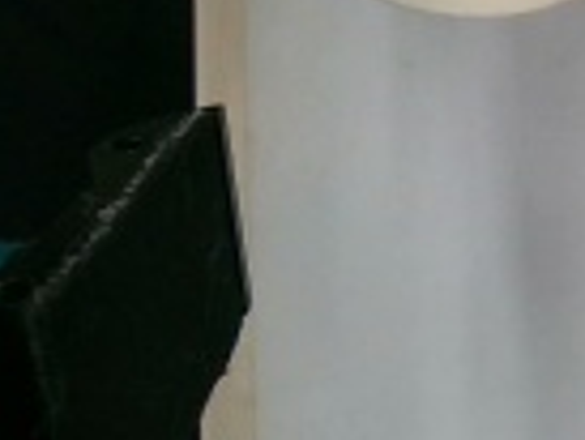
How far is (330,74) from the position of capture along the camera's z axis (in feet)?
0.877

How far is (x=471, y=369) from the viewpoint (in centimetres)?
23.7

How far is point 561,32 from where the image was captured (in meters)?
0.257

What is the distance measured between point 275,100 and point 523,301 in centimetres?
8.9

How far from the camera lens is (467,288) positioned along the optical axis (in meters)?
0.243

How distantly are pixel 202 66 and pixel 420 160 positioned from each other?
0.068 m

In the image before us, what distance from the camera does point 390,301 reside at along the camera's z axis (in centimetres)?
24.7

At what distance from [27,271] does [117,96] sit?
0.357 metres

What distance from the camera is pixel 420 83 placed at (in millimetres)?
261

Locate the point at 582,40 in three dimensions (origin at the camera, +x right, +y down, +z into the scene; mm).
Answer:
(82, -52, 255)

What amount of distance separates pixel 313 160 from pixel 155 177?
170mm

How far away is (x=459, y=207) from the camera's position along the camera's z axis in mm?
250

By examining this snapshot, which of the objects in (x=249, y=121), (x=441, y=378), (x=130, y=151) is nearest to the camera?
(x=130, y=151)

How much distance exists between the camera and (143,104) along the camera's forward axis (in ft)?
1.393

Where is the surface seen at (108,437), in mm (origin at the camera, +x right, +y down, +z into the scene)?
(-15, 18, 83)

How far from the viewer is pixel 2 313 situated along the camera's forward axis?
7.4 centimetres

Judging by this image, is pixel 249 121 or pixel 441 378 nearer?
pixel 441 378

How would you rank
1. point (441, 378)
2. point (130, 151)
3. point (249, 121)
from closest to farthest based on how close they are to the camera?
point (130, 151) → point (441, 378) → point (249, 121)

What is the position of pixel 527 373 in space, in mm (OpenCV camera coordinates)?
(60, 40, 234)

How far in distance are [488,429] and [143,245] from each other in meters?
0.164

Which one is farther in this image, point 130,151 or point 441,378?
point 441,378

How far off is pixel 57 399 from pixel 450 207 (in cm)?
18.4
